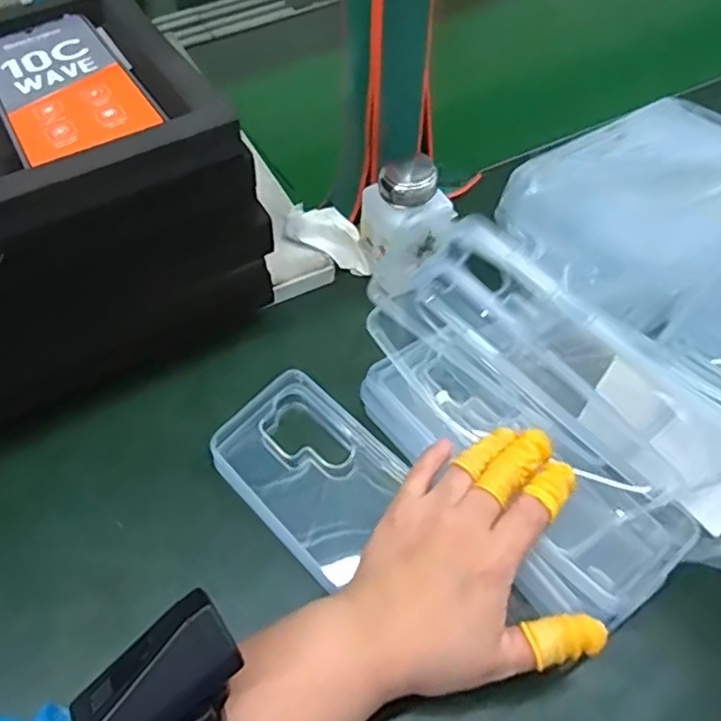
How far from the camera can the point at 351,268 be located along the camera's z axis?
20.12 inches

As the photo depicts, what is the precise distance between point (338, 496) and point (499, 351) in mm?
139

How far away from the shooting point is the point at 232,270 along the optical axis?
1.320 ft

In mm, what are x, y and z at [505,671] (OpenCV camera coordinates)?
(63, 140, 334)

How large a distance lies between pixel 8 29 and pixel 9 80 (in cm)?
6.7

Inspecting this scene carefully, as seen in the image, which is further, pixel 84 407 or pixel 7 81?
pixel 84 407

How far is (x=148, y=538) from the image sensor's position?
0.39 m

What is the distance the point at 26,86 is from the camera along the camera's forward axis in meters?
0.34

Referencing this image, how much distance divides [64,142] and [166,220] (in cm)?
7.0

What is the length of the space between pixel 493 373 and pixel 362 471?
0.11 m

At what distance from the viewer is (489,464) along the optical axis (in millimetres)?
367

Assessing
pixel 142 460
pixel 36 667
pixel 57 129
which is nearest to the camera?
pixel 57 129

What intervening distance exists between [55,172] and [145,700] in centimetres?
23.1

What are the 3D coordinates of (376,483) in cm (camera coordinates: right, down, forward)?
(0.7, 7.3, 41.1)

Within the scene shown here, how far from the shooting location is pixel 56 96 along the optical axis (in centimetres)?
33.1

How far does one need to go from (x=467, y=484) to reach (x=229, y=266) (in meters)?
0.19

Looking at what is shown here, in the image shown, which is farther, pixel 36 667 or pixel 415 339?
pixel 415 339

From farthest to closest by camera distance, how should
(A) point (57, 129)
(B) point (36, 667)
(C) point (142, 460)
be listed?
(C) point (142, 460), (B) point (36, 667), (A) point (57, 129)

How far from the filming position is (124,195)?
297mm

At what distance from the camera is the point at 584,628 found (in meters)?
0.34

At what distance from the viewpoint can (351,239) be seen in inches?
19.43

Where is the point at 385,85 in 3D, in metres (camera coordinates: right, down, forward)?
(0.017, -0.185, 0.408)

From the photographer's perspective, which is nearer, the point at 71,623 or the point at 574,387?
the point at 71,623
